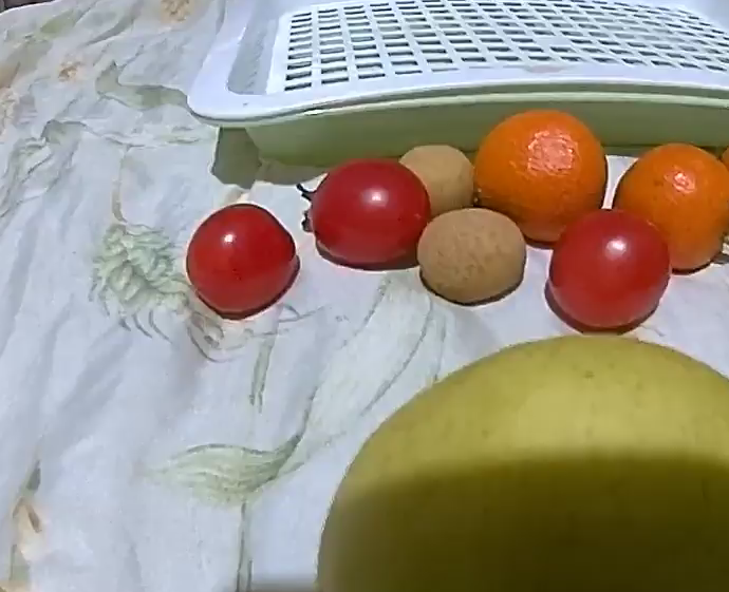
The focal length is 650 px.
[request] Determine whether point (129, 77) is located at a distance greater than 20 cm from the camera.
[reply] Yes.
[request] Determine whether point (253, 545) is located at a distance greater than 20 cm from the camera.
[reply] No.
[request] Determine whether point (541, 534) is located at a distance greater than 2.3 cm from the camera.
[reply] Yes.
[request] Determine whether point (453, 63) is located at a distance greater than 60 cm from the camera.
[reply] No.
